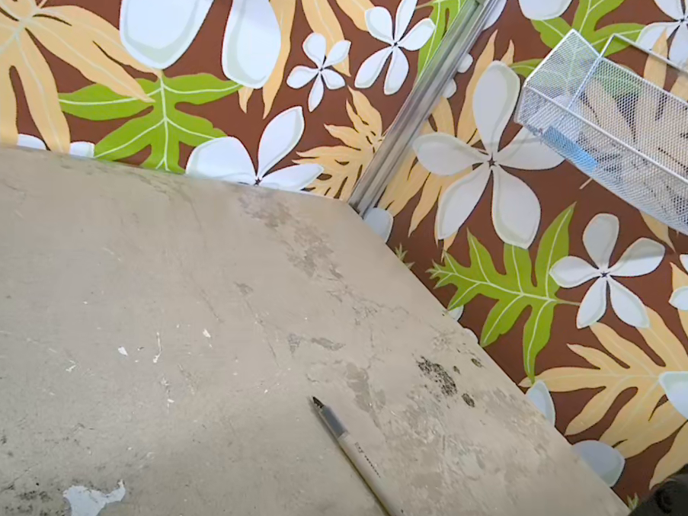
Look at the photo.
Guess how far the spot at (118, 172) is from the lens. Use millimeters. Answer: Roughly 549 millimeters
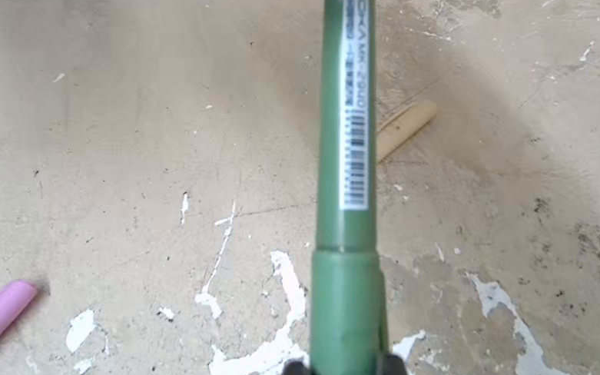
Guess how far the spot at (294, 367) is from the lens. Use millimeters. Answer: Roughly 96 millimeters
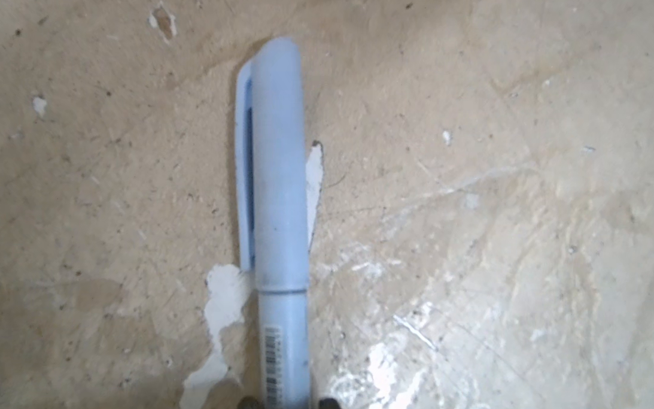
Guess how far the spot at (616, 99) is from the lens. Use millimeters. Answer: Roughly 132 millimeters
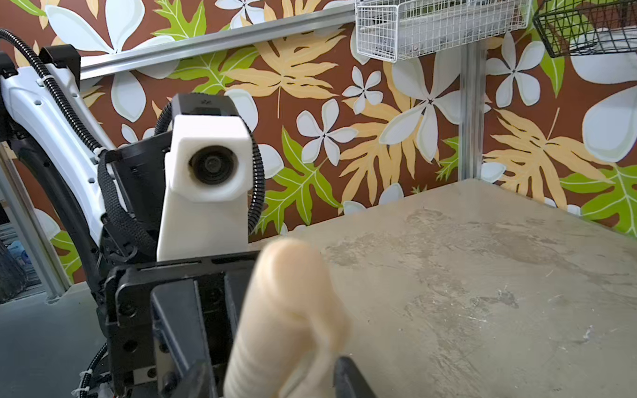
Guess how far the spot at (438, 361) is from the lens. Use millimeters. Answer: Roughly 408 millimeters
